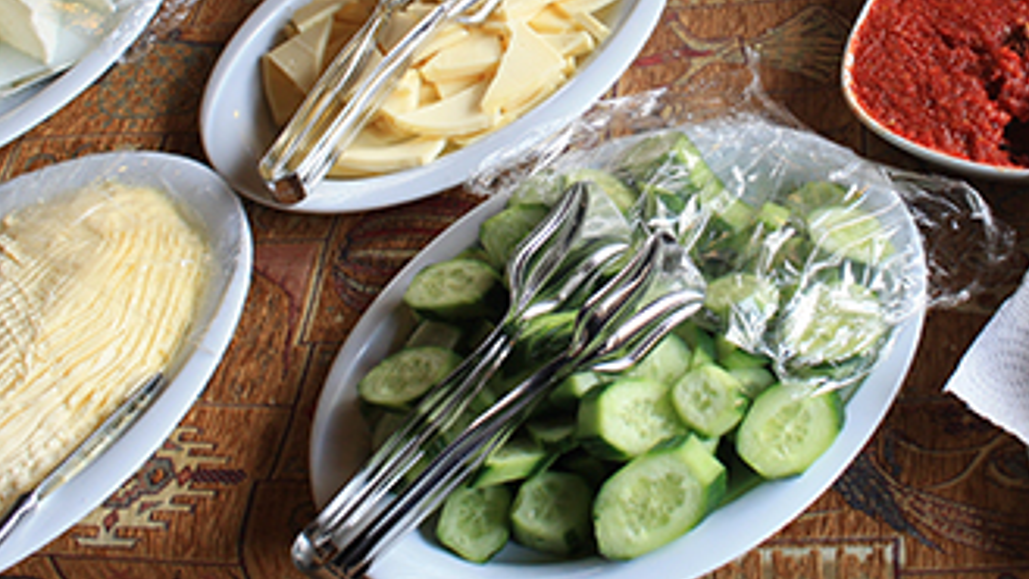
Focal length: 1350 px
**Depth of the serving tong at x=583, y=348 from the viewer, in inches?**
Maybe 19.1 inches.

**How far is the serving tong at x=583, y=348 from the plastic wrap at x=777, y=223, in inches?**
Somewhere around 4.2 inches.

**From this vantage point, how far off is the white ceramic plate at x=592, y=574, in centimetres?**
Somewhere near 48.3 centimetres.

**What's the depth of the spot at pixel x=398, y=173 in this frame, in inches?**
I'd estimate 25.0 inches.

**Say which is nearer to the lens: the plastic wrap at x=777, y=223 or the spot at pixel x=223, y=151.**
Pretty sure it's the plastic wrap at x=777, y=223.

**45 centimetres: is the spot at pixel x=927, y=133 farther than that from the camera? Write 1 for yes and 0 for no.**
1

